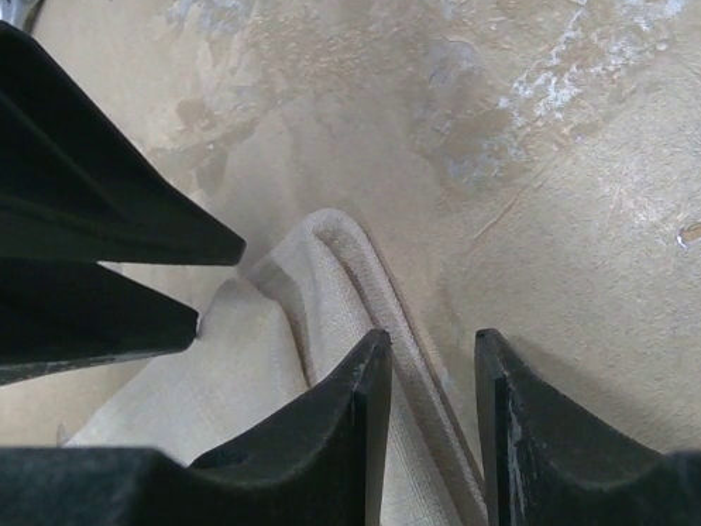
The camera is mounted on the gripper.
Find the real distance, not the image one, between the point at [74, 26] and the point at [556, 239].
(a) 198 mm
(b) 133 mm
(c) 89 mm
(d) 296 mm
(d) 296 mm
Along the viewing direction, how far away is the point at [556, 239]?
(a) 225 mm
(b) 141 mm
(b) 141 mm
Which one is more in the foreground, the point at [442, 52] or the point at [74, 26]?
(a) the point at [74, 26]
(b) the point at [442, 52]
(b) the point at [442, 52]
